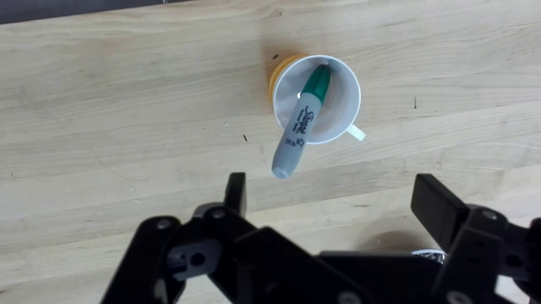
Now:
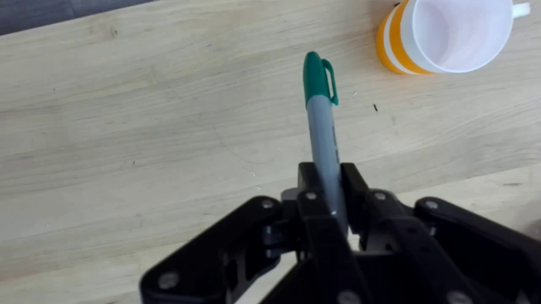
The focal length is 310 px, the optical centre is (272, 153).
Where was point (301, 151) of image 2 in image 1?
[177, 171]
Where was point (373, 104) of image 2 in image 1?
[243, 134]
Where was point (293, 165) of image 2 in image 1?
[169, 183]
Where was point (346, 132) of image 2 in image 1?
[219, 157]
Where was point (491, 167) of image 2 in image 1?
[345, 192]
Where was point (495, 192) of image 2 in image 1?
[347, 211]
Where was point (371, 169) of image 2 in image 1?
hidden
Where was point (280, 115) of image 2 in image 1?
[155, 140]
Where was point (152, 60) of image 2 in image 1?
[21, 80]
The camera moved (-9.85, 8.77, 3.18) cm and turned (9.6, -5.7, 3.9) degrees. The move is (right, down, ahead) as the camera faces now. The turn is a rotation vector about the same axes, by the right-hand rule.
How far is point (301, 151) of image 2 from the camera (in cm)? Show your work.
Match in image 1: (177, 171)
Lens distortion: small
Without the rotation = (177, 171) rotated by (-9.6, 5.7, -3.9) degrees = (211, 228)
Shift in x = 211 - 301 = -90 px
Pixels from centre = 211 - 272 = -61 px
Depth = (focal length · move right - pixels from centre · move ahead) / shift = (310 · (-9.85) - (-61) · 3.18) / (-90) = (-3053.5 - (-193.98)) / (-90) = -2859.52 / (-90) = 31.8 cm
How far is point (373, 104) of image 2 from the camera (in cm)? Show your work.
Match in image 1: (243, 134)
Lens distortion: small
Without the rotation = (243, 134) rotated by (-9.6, 5.7, -3.9) degrees = (274, 187)
Shift in x = 274 - 373 = -99 px
Pixels from centre = 274 - 272 = 2 px
Depth = (focal length · move right - pixels from centre · move ahead) / shift = (310 · (-9.85) - 2 · 3.18) / (-99) = (-3053.5 - 6.36) / (-99) = -3059.86 / (-99) = 30.9 cm
